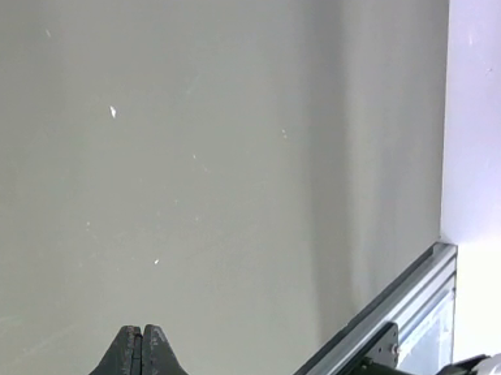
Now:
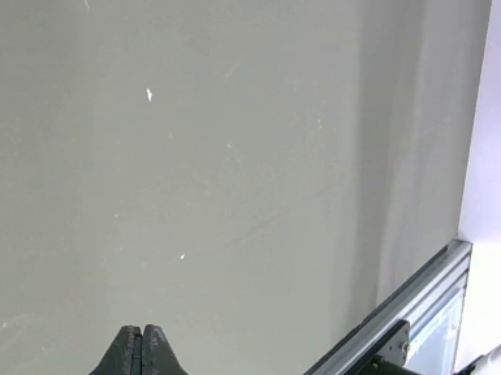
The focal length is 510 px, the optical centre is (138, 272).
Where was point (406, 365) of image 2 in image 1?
[398, 366]
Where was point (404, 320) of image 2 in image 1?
[392, 323]
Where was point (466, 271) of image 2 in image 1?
[453, 274]
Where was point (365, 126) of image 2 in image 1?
[331, 135]
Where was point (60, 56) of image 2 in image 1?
[27, 80]
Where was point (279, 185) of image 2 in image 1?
[248, 193]
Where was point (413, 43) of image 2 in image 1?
[373, 56]
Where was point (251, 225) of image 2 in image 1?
[224, 231]
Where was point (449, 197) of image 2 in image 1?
[427, 201]
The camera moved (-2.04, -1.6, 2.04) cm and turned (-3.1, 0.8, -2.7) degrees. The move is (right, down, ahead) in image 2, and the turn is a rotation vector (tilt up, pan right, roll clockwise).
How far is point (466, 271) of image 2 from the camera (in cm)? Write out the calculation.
In image 1: (453, 274)
Lens distortion: small
With the camera's turn undone = (453, 274) rotated by (3.1, -0.8, 2.7) degrees = (444, 261)
Disparity in x = 444 - 466 = -22 px
Pixels from centre = 444 - 138 = 306 px
Depth = (focal length × move right - pixels from centre × move ahead) / disparity = (510 × (-2.04) - 306 × 2.04) / (-22) = (-1040.4 - 624.24) / (-22) = -1664.64 / (-22) = 75.7 cm
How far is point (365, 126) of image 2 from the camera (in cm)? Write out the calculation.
In image 1: (331, 135)
Lens distortion: small
With the camera's turn undone = (331, 135) rotated by (3.1, -0.8, 2.7) degrees = (333, 115)
Disparity in x = 333 - 365 = -32 px
Pixels from centre = 333 - 138 = 195 px
Depth = (focal length × move right - pixels from centre × move ahead) / disparity = (510 × (-2.04) - 195 × 2.04) / (-32) = (-1040.4 - 397.8) / (-32) = -1438.2 / (-32) = 44.9 cm
